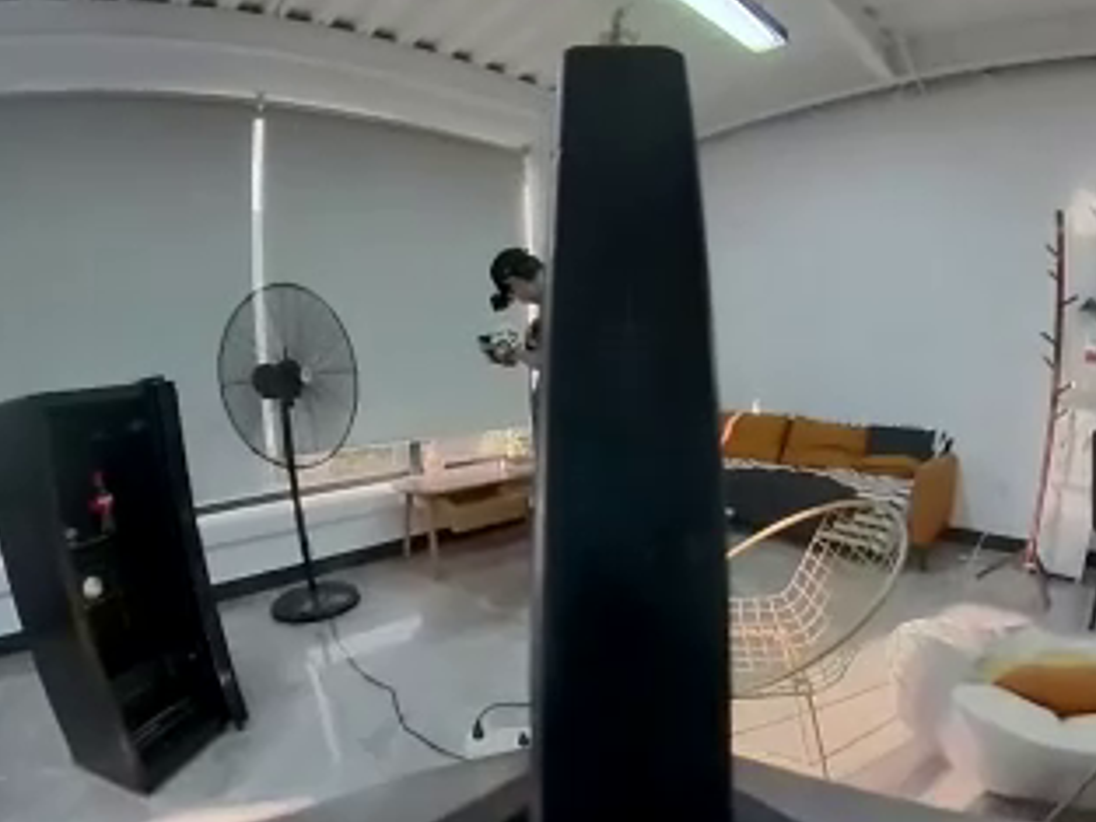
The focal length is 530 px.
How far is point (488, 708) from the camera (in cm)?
152.3
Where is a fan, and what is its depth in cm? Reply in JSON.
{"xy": [285, 351], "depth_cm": 200.6}
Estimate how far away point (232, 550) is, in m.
2.28
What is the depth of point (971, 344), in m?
2.47
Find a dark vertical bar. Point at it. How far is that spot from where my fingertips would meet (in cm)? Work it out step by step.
Where the fingertips would meet: at (641, 722), depth ≈ 11.0 cm
Dark vertical bar: at (635, 673), depth ≈ 7.3 cm
Forward = object depth - fingertip depth = 7.3 - 11.0 = -3.7 cm
Right of the fingertips ≈ -0.4 cm
Down from the fingertips ≈ -2.6 cm
Distance = √(forward² + right² + down²) = √((-3.7)² + (-0.4)² + (-2.6)²) = 4.5 cm
